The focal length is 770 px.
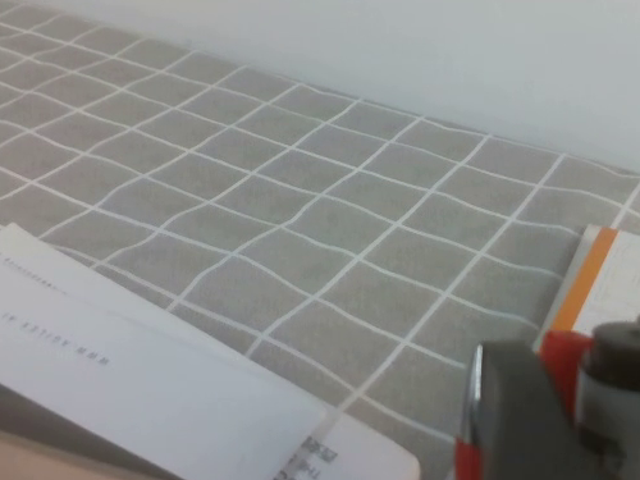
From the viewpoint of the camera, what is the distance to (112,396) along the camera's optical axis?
0.850 feet

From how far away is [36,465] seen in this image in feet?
0.795

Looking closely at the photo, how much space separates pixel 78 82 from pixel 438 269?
0.310 meters

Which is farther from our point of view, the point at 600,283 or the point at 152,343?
the point at 600,283

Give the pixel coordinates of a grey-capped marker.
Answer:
(629, 382)

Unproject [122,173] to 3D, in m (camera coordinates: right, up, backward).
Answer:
(-0.112, 0.038, -0.444)

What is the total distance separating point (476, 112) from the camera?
0.497m

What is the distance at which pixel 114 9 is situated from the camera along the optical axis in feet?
2.061

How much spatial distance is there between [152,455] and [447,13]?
0.336 meters

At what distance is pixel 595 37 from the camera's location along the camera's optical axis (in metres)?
0.432

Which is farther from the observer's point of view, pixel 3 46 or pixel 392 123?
pixel 3 46

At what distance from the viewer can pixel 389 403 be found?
29.8 centimetres

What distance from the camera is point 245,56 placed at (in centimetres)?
57.7

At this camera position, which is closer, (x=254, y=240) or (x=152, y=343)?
(x=152, y=343)

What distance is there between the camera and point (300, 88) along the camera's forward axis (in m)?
0.539

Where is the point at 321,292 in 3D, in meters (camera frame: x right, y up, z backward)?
(0.001, -0.024, -0.354)

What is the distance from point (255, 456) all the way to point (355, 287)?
13.2 cm

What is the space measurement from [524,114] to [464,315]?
0.186 metres
